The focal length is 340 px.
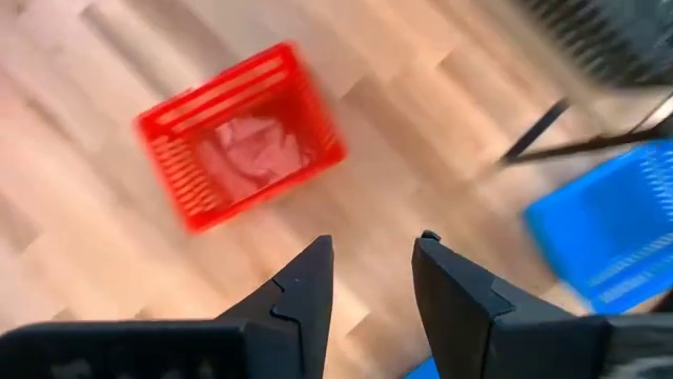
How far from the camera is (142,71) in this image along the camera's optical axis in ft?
1.112

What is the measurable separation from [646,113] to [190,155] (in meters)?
0.463

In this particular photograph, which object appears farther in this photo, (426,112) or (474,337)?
(426,112)

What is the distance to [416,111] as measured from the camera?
1.124 feet

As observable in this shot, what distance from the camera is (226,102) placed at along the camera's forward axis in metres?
0.330

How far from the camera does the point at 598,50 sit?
345 millimetres

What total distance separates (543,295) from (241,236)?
0.311 meters

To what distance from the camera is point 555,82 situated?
345 mm

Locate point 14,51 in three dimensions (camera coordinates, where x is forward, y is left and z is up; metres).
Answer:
(0.338, 0.326, 0.139)

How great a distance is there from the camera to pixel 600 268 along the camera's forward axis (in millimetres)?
342

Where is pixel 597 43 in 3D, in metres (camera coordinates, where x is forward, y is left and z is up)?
(0.345, -0.262, 0.151)

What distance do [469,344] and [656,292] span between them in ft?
1.331

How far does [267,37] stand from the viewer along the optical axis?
1.119 ft

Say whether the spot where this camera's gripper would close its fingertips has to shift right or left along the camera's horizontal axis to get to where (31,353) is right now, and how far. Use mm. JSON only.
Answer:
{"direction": "left", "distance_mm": 43}

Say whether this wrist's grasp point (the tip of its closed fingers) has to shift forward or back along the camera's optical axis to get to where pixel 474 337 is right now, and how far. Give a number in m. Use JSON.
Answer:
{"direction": "back", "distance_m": 0.043}

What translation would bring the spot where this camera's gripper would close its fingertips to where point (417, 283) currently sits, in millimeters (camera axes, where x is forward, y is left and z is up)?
(-11, -11, -8)

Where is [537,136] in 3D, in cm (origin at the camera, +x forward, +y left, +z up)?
(34.4, -19.9, 5.6)

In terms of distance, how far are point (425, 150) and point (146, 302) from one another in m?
0.316

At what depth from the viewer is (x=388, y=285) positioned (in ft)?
1.119

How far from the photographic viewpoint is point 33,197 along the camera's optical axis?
336mm

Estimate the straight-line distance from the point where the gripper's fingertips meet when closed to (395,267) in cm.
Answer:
24.3

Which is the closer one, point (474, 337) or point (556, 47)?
point (474, 337)

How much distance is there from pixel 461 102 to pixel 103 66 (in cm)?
36.1

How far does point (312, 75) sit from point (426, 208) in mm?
175
